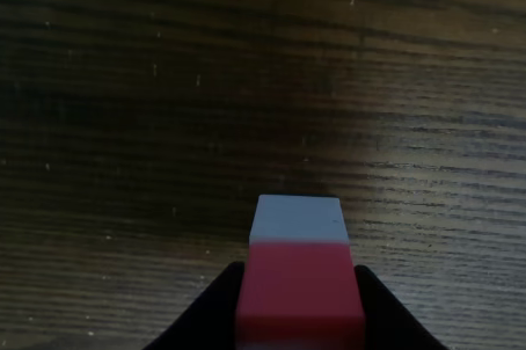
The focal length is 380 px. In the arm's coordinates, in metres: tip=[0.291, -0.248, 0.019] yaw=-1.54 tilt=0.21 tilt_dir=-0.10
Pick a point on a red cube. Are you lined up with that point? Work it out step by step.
Red cube: pixel (293, 300)
Where the gripper would land: (295, 233)
Gap right in the picture ≈ -0.001 m
Gap up in the picture ≈ 0.014 m (as if seen from straight overhead; perspective puts the point's pixel below the landing spot)
Picture right, in the arm's axes = (cos(yaw), sin(yaw)) = (cos(-1.54), sin(-1.54)) = (0.031, -1.000)
Picture up, in the arm's axes = (-sin(yaw), cos(yaw)) = (1.000, 0.031)
Move = gap right * picture right + gap up * picture up = -0.001 * (0.031, -1.000) + 0.014 * (1.000, 0.031) = (0.014, 0.001) m
Target = tip + move = (0.291, -0.248) + (0.014, 0.001) = (0.305, -0.247) m
Distance to move = sqrt(0.014^2 + 0.001^2) = 0.014 m
Lined up (within 0.02 m)? 0.014 < 0.02, so yes
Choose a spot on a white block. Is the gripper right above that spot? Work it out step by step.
White block: pixel (297, 220)
Where the gripper would land: (295, 233)
Gap right in the picture ≈ 0.000 m
Gap up in the picture ≈ 0.014 m
Picture right, in the arm's axes = (cos(yaw), sin(yaw)) = (cos(-1.54), sin(-1.54)) = (0.031, -1.000)
Picture up, in the arm's axes = (-sin(yaw), cos(yaw)) = (1.000, 0.031)
Move = gap right * picture right + gap up * picture up = 0.000 * (0.031, -1.000) + 0.014 * (1.000, 0.031) = (0.014, 0.000) m
Target = tip + move = (0.291, -0.248) + (0.014, 0.000) = (0.305, -0.248) m
Distance to move = sqrt(0.014^2 + 0.000^2) = 0.014 m
Lined up (within 0.02 m)? 0.014 < 0.02, so yes
